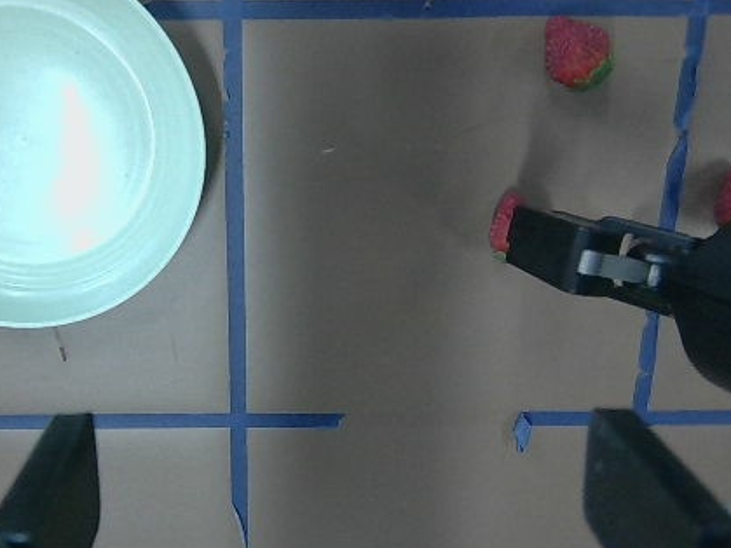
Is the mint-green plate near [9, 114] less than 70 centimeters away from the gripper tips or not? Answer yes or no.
Yes
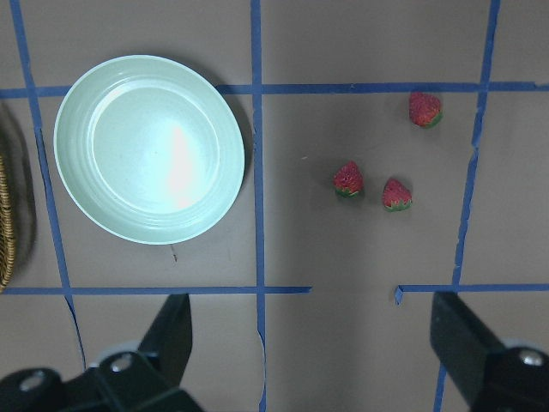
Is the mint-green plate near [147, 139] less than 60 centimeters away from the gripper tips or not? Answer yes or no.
Yes
